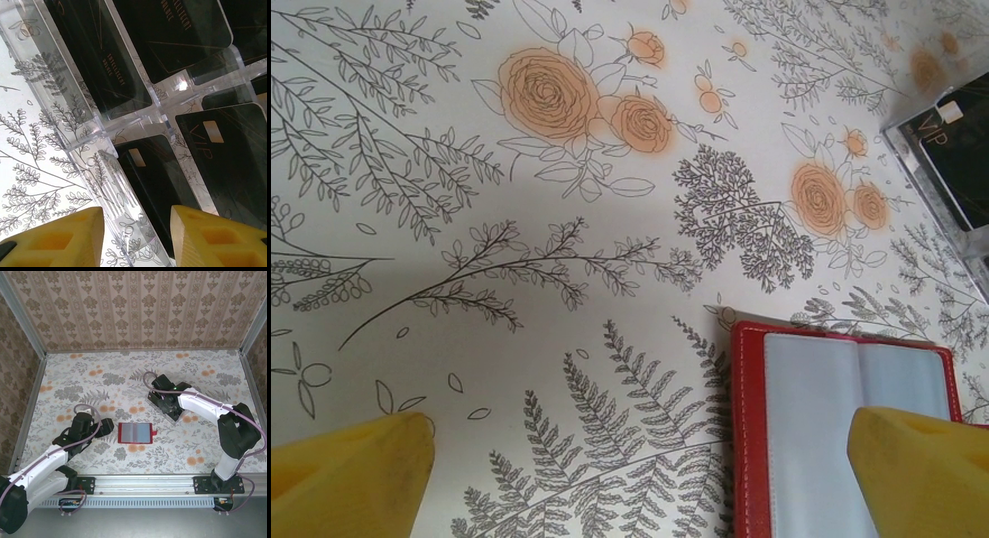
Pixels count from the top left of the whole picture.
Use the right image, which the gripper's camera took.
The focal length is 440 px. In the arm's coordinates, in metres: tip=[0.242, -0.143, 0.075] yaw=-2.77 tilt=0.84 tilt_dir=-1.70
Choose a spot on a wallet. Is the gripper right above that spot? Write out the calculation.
Wallet: pixel (800, 415)
Spot straight below the gripper: (555, 414)
Gap right in the image ~ 0.100 m
Gap up in the image ~ -0.004 m
Image right, in the arm's axes = (cos(yaw), sin(yaw)) = (cos(-2.77), sin(-2.77)) = (-0.932, -0.363)
Image up, in the arm's axes = (-sin(yaw), cos(yaw)) = (0.363, -0.932)
Move = gap right * image right + gap up * image up = 0.100 * (-0.932, -0.363) + (-0.004) * (0.363, -0.932) = (-0.095, -0.033) m
New position = tip + move = (0.242, -0.143) + (-0.095, -0.033) = (0.147, -0.176) m
Length of the move = sqrt((-0.095)**2 + (-0.033)**2) = 0.101 m
Lined up (within 0.02 m)? 0.101 >= 0.02, so no
